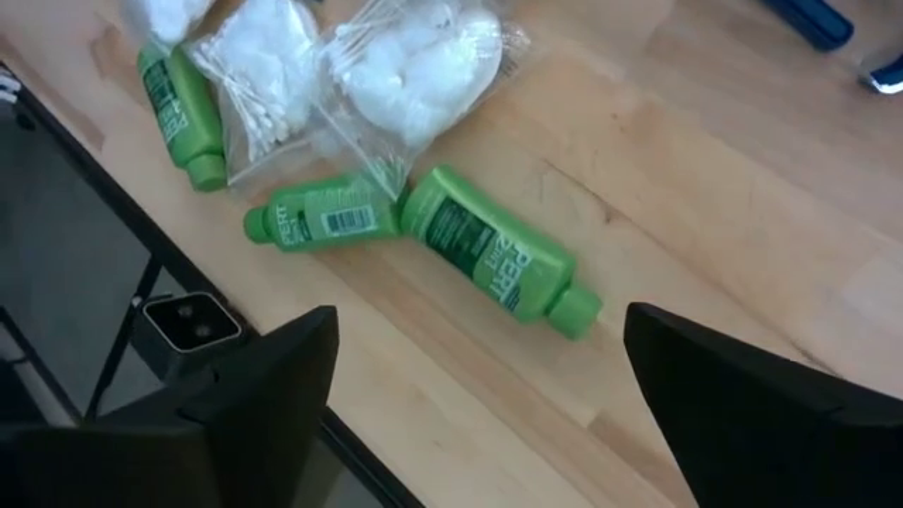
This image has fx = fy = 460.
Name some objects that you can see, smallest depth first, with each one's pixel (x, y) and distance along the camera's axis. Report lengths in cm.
green bottle: [512, 263]; 19.6 cm
bag of cotton pads: [394, 76]; 21.3 cm
green bottle: [339, 210]; 23.0 cm
bag of cotton pads: [260, 59]; 25.3 cm
black electronic device: [177, 336]; 25.8 cm
green bottle: [189, 122]; 27.5 cm

